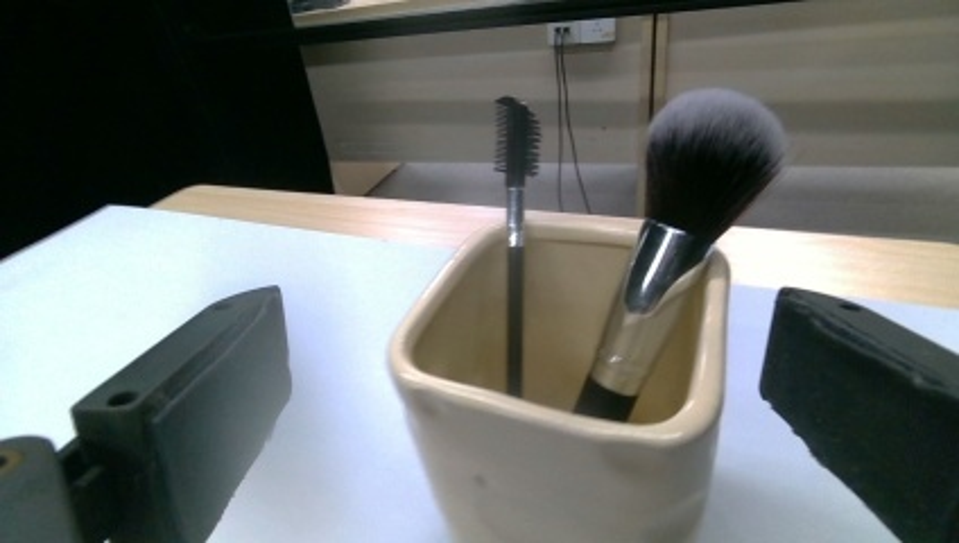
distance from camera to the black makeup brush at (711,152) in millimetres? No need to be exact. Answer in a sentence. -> The black makeup brush at (711,152) sits about 124 millimeters away.
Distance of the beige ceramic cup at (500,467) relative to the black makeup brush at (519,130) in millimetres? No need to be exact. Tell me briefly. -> About 106 millimeters, straight-line.
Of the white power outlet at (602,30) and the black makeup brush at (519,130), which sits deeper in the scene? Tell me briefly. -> Looks like the white power outlet.
